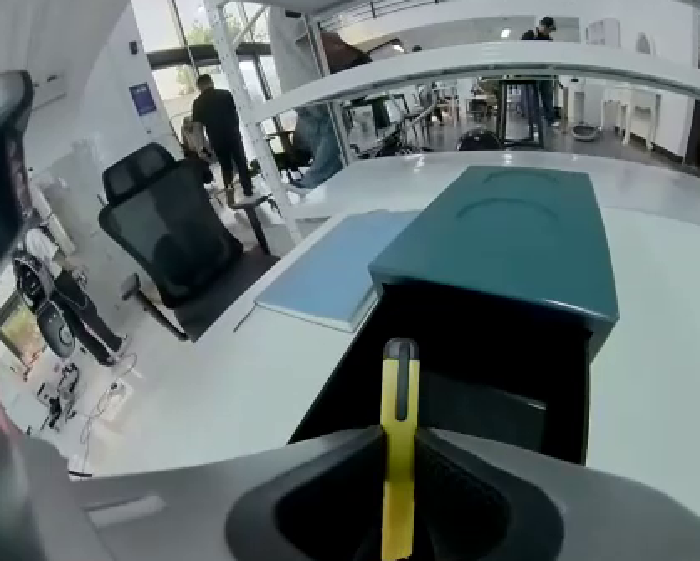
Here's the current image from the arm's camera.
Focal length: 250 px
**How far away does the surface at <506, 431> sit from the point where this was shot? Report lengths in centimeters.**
Approximately 12.6 centimeters.

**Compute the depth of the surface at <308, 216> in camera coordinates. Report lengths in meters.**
Looks like 0.932 meters.

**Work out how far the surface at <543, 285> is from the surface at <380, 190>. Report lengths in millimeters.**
Straight line: 793 millimeters.

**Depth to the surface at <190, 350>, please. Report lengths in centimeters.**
Close to 27.9 centimeters.

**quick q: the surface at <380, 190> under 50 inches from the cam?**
yep

